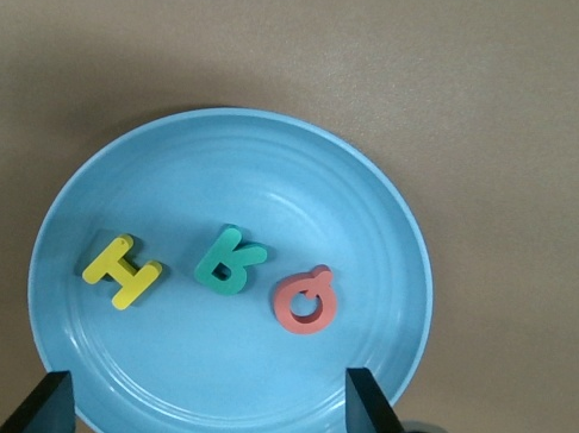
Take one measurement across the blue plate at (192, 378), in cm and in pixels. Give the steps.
True size: about 19.5 cm
Edges: (85, 422), (372, 163)
Size in pixels = sqrt((372 - 85)^2 + (422 - 163)^2) = 387 px
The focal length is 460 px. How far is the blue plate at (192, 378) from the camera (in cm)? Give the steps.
Distance = focal length * true size / size in pixels = 460 * 19.5 / 387 = 23.2 cm
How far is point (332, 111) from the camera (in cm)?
22.7
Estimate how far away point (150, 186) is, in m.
0.229
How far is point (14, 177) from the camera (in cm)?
23.4
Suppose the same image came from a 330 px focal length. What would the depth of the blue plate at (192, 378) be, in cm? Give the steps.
Distance = focal length * true size / size in pixels = 330 * 19.5 / 387 = 16.6 cm
